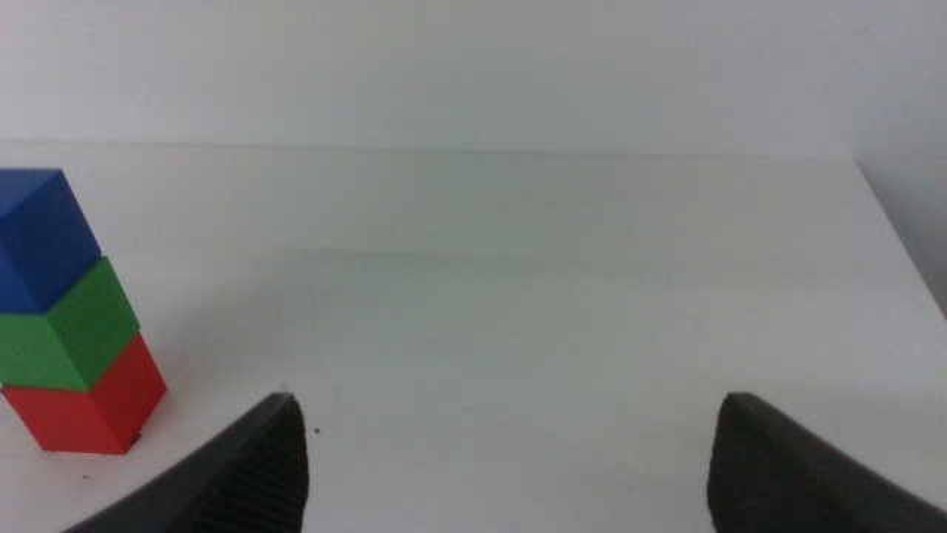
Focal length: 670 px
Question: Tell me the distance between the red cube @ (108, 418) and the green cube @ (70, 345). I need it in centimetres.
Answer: Approximately 5.1 cm.

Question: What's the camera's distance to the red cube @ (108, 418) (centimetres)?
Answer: It's 35.3 cm away.

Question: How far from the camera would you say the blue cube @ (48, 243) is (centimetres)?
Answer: I'd say 30.5 cm.

